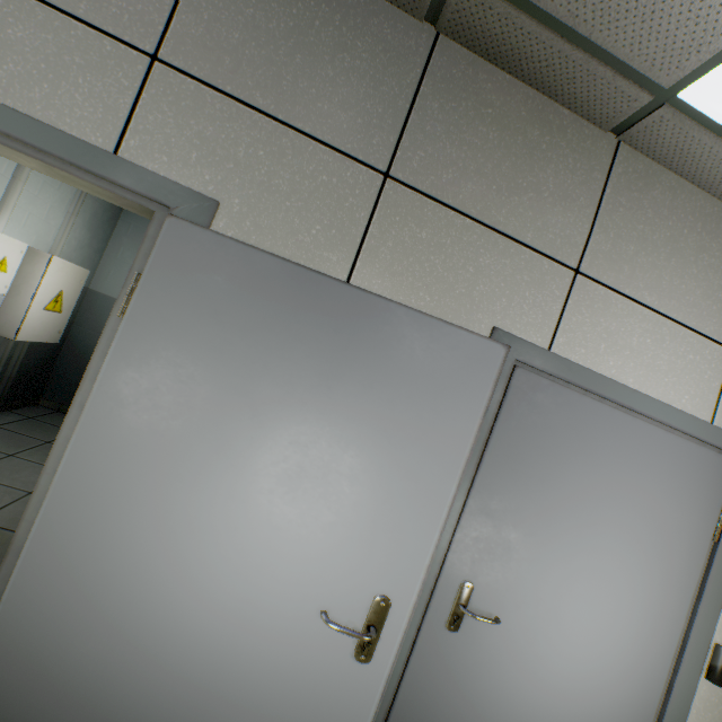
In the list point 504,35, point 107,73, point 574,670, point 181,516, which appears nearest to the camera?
point 181,516

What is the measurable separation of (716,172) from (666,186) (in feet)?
0.63

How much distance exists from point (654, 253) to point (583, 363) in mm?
683

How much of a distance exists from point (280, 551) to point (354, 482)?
35cm

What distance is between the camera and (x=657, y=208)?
1.80 m

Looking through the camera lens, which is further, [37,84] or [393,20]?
[393,20]

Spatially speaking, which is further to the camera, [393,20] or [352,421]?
[393,20]

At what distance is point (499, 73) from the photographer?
5.38ft

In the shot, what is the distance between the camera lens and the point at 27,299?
3.51 meters

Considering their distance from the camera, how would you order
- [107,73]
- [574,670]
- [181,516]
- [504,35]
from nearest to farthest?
[181,516] < [107,73] < [504,35] < [574,670]

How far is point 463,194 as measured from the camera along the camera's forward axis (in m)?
1.61

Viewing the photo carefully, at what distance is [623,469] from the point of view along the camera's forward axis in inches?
69.2

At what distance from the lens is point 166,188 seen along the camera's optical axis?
1361mm

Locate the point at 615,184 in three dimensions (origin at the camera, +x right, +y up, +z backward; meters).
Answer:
(1.24, 0.86, -1.76)

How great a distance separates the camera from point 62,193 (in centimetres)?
366

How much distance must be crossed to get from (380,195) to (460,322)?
649 mm

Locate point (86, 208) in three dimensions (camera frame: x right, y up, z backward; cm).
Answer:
(-309, 172, -407)

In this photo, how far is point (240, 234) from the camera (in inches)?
56.8

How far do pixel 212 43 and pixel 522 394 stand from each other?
194cm

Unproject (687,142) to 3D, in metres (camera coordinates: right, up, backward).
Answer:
(1.48, 0.99, -1.64)

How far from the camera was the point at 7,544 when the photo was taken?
2258mm

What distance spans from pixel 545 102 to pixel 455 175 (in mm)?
589
